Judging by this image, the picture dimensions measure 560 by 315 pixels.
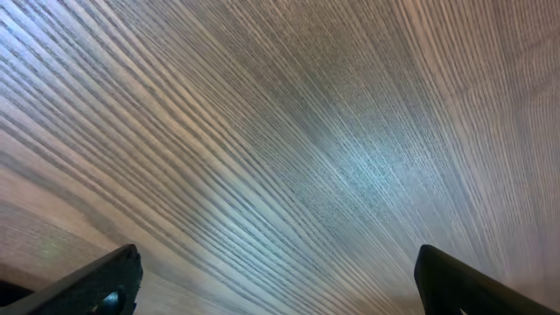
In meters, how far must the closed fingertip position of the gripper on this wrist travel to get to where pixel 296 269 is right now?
0.20

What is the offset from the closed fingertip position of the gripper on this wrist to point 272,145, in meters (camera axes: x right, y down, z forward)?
(-0.005, -0.042, 0.100)

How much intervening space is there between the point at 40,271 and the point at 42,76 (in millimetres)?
173

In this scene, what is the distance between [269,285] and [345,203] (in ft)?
0.41

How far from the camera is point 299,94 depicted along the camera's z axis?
17.8 centimetres

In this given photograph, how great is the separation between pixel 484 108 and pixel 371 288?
0.23 m

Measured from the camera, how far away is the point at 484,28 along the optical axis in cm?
17.2

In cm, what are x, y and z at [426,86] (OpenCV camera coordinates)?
(9.7, -4.8, 18.8)

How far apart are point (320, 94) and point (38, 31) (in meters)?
0.15

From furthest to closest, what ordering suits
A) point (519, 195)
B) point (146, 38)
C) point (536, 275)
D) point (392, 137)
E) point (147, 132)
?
point (536, 275)
point (519, 195)
point (392, 137)
point (147, 132)
point (146, 38)

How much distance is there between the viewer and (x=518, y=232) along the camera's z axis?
0.31 meters

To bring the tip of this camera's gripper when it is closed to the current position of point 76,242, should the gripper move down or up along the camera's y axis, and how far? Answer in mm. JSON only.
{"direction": "down", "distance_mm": 32}

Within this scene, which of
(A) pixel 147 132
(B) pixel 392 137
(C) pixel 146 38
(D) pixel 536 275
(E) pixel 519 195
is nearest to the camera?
(C) pixel 146 38

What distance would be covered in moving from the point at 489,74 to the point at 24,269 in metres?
0.38

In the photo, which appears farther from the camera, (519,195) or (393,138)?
(519,195)

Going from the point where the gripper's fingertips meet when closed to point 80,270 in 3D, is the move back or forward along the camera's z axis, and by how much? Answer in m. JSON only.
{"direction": "back", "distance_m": 0.023}

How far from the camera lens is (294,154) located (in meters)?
0.20

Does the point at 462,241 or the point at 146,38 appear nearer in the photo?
the point at 146,38

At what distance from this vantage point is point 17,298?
236mm

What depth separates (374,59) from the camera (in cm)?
17.2

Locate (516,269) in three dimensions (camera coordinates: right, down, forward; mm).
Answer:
(298, 142, 356)

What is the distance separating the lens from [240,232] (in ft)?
0.79

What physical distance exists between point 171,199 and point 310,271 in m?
0.16

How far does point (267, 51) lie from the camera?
0.525ft

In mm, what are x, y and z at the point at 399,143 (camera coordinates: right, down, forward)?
(88, -11, 212)

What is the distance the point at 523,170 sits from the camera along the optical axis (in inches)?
9.88

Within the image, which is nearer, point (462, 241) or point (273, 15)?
point (273, 15)
